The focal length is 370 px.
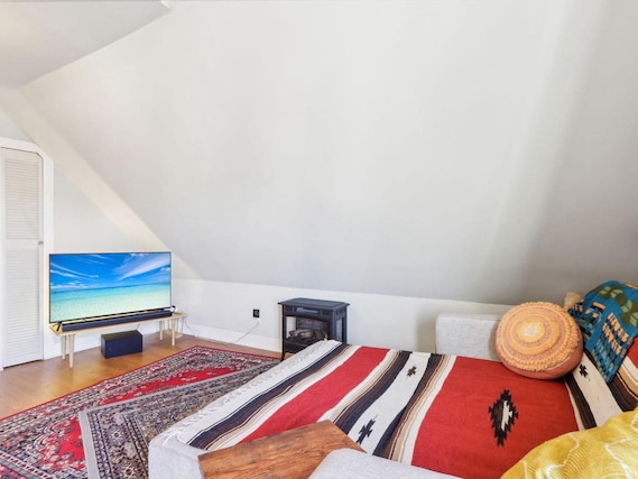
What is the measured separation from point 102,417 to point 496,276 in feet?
9.50

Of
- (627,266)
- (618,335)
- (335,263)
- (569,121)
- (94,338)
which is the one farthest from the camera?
(94,338)

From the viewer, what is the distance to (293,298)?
12.1 feet

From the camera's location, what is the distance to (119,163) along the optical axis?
10.8ft

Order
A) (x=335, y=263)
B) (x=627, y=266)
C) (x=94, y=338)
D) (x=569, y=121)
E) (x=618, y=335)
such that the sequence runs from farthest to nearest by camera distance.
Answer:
(x=94, y=338) → (x=335, y=263) → (x=627, y=266) → (x=569, y=121) → (x=618, y=335)

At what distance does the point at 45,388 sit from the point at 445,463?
10.4ft

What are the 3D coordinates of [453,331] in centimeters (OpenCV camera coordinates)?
(86, 59, 231)

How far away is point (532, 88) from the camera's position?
1.66m

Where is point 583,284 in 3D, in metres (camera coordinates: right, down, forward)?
(1.86, 0.32, 2.51)

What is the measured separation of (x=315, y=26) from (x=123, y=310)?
10.9 feet

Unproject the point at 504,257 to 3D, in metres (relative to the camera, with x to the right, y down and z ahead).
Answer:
(1.30, 0.13, 2.53)

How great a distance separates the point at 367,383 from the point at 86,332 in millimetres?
3106

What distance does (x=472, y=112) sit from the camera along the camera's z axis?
1.85 m

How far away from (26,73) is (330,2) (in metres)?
2.41

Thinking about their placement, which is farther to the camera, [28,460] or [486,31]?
[28,460]

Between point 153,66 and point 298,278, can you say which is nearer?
point 153,66

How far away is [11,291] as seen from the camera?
3.37 m

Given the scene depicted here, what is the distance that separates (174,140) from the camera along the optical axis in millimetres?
2810

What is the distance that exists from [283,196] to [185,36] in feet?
3.88

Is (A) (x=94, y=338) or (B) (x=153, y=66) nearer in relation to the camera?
(B) (x=153, y=66)

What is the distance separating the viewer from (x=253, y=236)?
10.9 feet

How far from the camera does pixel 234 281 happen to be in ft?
13.5

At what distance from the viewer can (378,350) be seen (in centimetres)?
211
